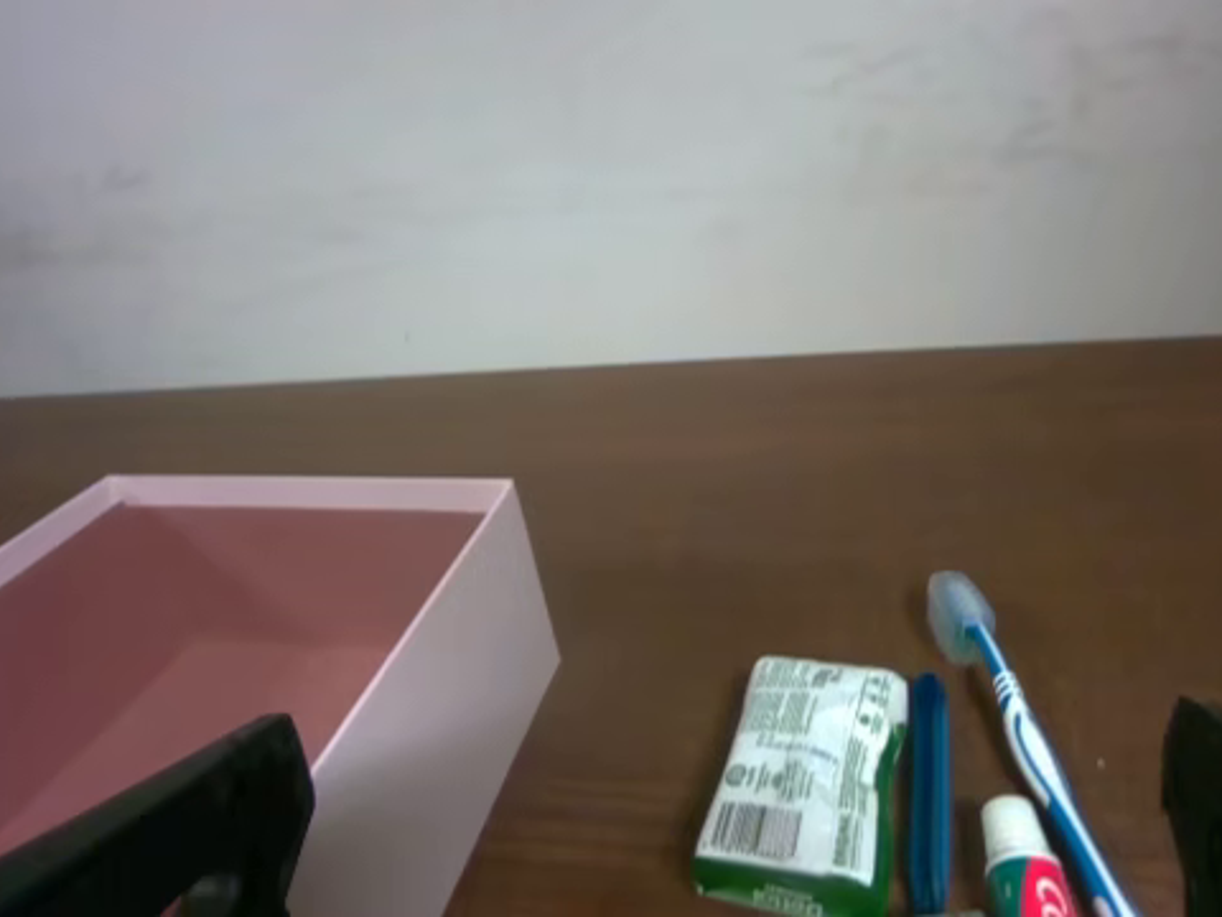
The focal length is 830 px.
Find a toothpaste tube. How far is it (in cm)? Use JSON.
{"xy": [1034, 864], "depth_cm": 22.9}
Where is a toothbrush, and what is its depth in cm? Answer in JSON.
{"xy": [961, 612], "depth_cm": 32.5}
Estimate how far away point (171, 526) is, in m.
0.360
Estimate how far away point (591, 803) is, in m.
0.294
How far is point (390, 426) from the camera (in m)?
0.591
